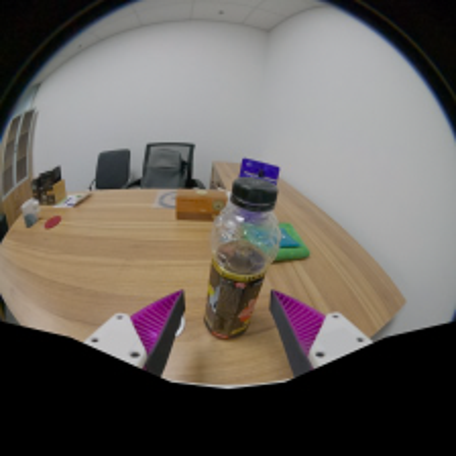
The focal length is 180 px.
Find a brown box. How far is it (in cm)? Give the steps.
Pixel: (198, 204)
Endpoints: (201, 190), (201, 218)
Apparent size = 218 − 190 = 28 px
Physical size ≈ 8.7 cm
Depth = focal length × physical size / apparent size = 180 × 8.7 / 28 = 55.9 cm
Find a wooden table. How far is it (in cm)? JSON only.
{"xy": [123, 245], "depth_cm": 39.0}
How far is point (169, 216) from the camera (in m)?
0.55
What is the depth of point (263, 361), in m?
0.21
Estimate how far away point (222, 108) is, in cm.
151.7
